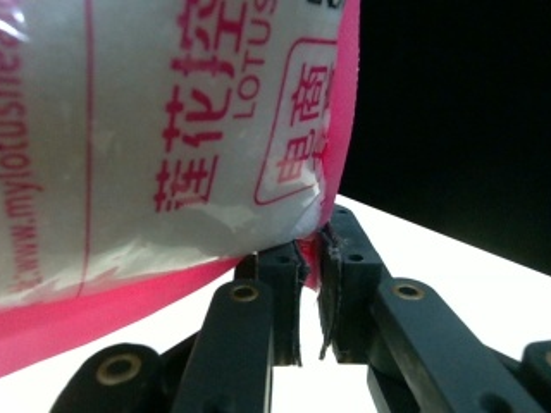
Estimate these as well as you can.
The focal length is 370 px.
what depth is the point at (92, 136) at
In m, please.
Approx. 0.054 m.
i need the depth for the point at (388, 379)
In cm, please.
Approx. 7.2 cm.
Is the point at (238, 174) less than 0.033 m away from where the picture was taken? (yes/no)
No.
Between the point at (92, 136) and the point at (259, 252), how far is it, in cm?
Approx. 4.6 cm.
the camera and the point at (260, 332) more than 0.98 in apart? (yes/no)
Yes.
